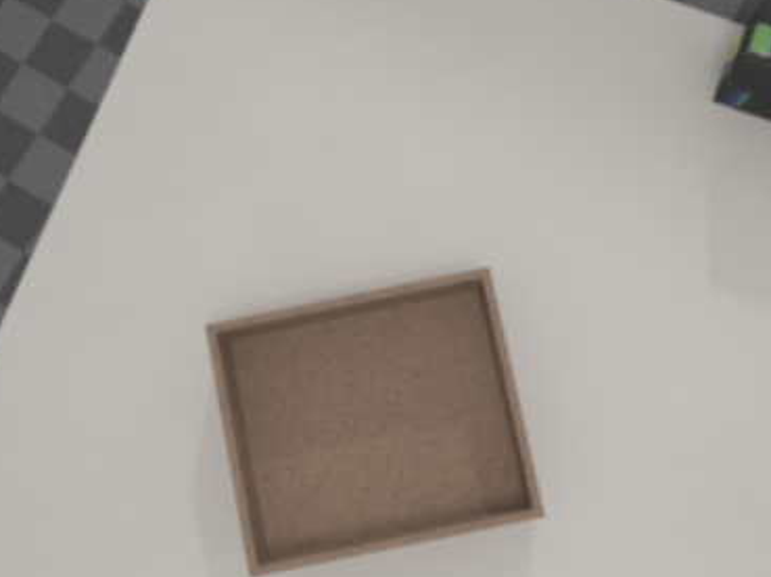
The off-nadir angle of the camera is 12 degrees.
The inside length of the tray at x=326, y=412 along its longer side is 9.5 cm.
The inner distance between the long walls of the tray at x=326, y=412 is 8.1 cm.
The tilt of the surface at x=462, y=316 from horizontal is 0 degrees.
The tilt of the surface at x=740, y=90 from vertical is 0 degrees.
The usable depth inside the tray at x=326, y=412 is 2.2 cm.
